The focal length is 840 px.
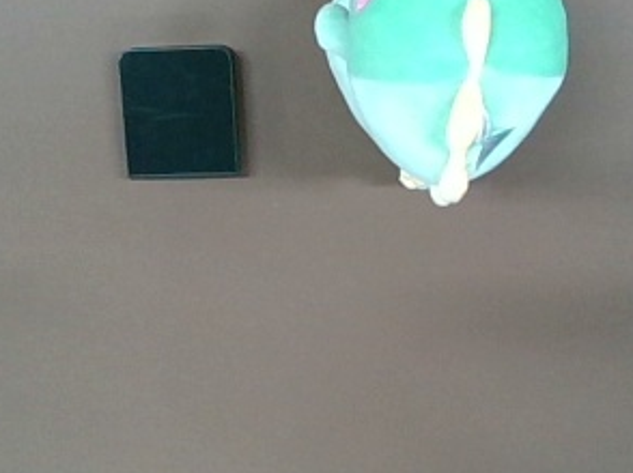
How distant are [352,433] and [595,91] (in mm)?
289

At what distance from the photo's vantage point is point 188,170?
54.1 centimetres

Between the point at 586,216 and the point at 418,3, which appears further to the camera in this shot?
the point at 586,216

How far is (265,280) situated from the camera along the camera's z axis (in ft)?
1.873

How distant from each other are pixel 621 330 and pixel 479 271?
4.26 inches

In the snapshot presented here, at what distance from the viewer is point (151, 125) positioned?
1.751 feet

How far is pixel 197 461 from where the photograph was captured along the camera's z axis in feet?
2.005

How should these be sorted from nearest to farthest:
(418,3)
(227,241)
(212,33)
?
(418,3) < (212,33) < (227,241)

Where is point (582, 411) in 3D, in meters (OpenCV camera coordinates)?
(0.189, 0.124, 0.591)

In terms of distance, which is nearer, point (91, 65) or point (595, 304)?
point (91, 65)

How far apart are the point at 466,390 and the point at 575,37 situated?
0.251m

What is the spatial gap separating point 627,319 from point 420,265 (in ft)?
0.487

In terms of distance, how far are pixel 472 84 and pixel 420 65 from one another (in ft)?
0.080

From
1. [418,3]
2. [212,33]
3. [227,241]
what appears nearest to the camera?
[418,3]

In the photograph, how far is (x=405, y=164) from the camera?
0.403 metres

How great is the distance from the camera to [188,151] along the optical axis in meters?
0.538

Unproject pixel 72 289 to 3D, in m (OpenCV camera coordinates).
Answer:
(-0.167, 0.036, 0.577)

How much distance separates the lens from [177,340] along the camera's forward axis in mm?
585

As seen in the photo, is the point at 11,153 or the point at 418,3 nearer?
the point at 418,3

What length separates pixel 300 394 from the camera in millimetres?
594

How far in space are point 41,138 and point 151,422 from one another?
21.4cm

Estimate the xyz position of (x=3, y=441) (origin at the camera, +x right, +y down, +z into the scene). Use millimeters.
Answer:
(-226, 148, 611)

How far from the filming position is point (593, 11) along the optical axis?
0.514 meters
